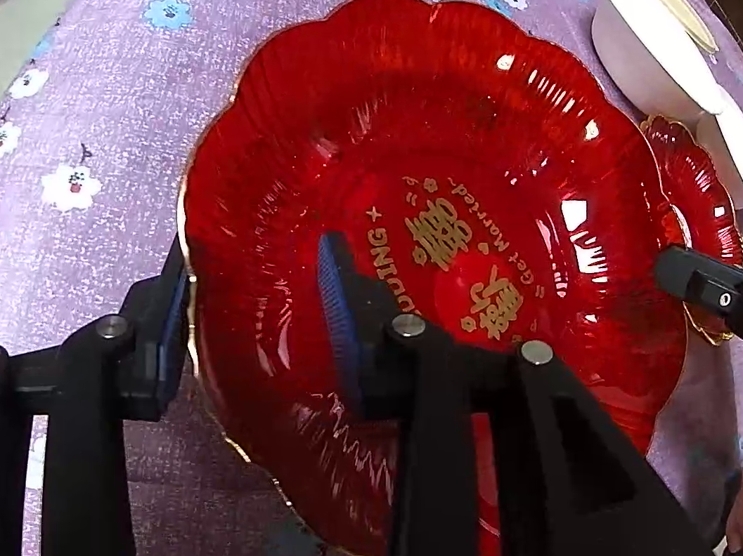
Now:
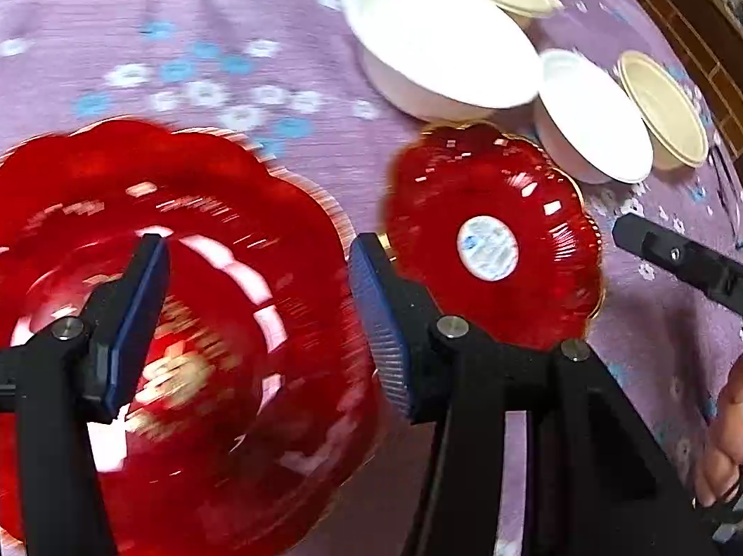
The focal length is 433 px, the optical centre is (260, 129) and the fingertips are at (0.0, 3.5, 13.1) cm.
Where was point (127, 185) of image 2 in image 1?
[468, 83]
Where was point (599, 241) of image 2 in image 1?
out of view
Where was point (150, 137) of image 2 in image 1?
[502, 36]
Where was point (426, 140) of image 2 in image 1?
[656, 122]
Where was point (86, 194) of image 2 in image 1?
[425, 76]
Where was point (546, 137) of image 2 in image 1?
[714, 154]
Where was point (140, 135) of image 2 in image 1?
[493, 31]
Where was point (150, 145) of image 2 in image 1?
[502, 46]
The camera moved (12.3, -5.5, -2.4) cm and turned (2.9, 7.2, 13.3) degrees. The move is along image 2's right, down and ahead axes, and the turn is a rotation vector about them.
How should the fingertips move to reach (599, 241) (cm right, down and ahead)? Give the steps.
Same point in image 1: out of view, so can't triangulate
Depth ≈ 20.1 cm
Right of the camera ≈ 21.1 cm
Down from the camera ≈ 7.0 cm
From the fingertips = (right, down, depth) - fingertips = (21.1, 7.0, 20.1) - (0.0, 3.5, 13.1) = (21.1, 3.5, 7.0) cm
If I closed now, would that point be between the fingertips? no
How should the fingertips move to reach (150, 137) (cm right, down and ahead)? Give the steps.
Same point in image 1: (502, 36)
Lens distortion: too large to triangulate
Depth ≈ 19.9 cm
Right of the camera = (x - centre x) * depth / focal length = (150 - 260) * 19.9 / 433 = -5.1 cm
Down from the camera = (y - centre y) * depth / focal length = (137 - 129) * 19.9 / 433 = 0.4 cm
From the fingertips = (right, down, depth) - fingertips = (-5.1, 0.4, 19.9) - (0.0, 3.5, 13.1) = (-5.1, -3.1, 6.8) cm
If I closed now, would that point be between the fingertips? no
